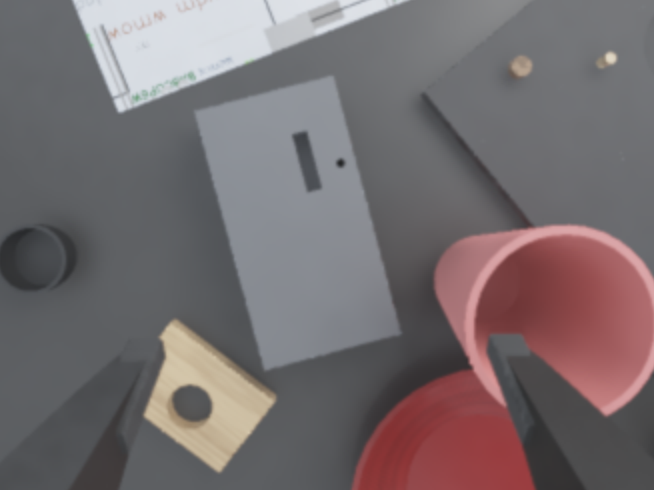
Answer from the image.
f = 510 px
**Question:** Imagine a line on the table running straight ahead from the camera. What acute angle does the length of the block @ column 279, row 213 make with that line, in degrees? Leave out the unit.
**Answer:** 20

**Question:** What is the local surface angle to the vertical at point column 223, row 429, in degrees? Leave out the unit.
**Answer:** 90

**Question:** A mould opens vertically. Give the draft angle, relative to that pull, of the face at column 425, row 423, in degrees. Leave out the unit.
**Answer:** 58

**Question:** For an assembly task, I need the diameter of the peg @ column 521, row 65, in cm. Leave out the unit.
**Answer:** 1

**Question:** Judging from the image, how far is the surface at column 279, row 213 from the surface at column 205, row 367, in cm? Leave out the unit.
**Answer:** 9

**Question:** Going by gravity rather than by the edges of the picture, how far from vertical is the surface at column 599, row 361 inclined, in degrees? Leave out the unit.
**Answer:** 6

